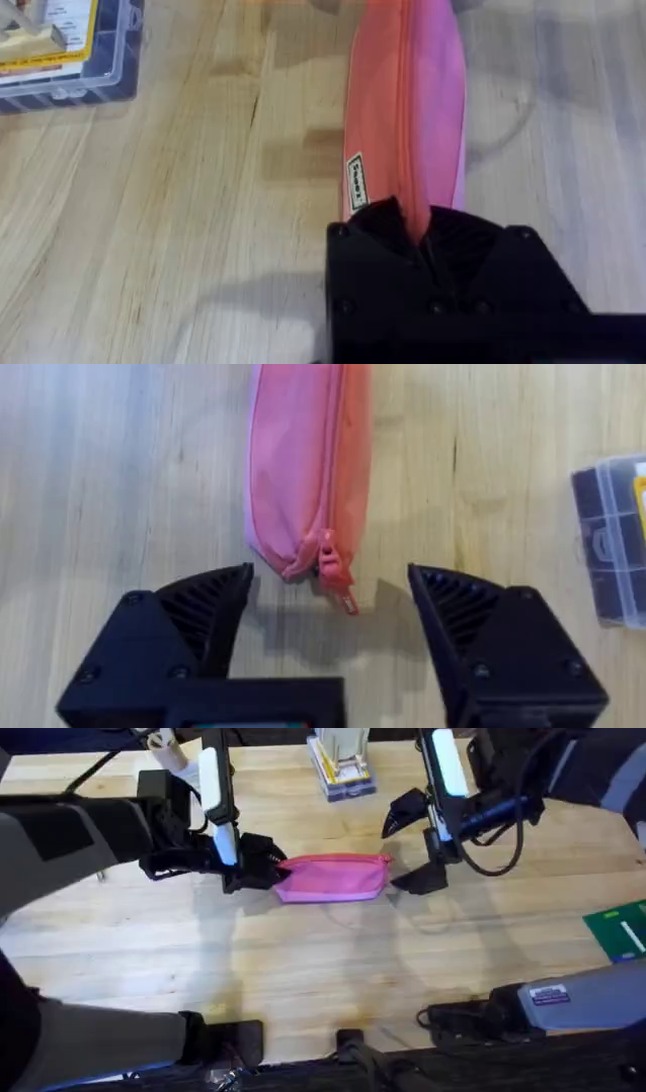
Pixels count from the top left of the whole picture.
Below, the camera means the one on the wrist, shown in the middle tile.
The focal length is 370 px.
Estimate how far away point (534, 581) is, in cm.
30.4
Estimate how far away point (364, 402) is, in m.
0.212
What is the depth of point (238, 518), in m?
0.271
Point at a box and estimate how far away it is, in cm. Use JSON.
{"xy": [616, 537], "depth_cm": 28.2}
